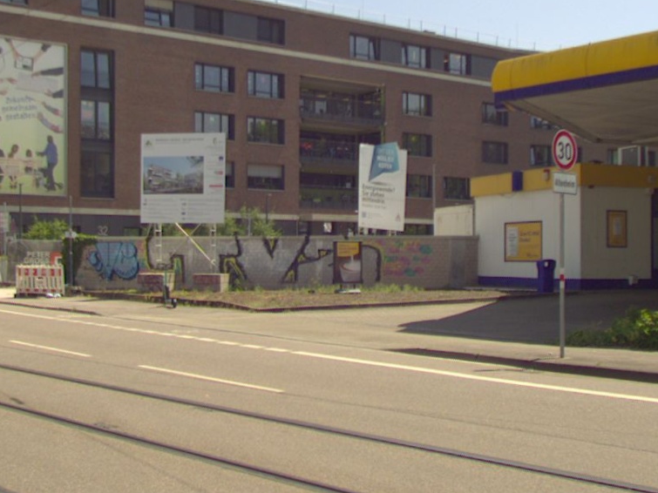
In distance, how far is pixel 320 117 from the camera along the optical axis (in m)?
58.4

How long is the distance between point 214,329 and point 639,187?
14099 millimetres

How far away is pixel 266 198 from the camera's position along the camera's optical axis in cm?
5565

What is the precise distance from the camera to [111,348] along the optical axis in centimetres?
1334

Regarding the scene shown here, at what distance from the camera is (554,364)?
12.7 m

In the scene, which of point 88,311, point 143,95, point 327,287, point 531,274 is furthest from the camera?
point 143,95

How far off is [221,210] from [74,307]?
22.3 ft

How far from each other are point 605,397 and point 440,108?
56550 mm

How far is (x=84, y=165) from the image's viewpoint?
52739 mm

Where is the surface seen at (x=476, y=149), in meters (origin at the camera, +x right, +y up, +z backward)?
(11.01, 7.18, -66.98)

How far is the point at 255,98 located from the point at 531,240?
103ft

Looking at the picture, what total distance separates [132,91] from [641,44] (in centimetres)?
3738

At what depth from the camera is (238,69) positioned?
54.5m

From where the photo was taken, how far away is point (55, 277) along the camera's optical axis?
97.0 feet

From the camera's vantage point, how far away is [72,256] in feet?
101

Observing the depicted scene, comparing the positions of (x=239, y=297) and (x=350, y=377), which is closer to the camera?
(x=350, y=377)

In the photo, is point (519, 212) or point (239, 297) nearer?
point (239, 297)

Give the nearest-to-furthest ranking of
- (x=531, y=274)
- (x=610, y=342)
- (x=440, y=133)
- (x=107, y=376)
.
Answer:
(x=107, y=376)
(x=610, y=342)
(x=531, y=274)
(x=440, y=133)

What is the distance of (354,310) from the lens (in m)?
22.3

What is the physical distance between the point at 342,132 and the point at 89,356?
52.2m

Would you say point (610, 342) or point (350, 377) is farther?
point (610, 342)

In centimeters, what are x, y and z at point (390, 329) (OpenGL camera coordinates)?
(126, -169, -1843)

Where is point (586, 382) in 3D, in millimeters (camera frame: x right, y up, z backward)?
(3195, -1656, -11129)
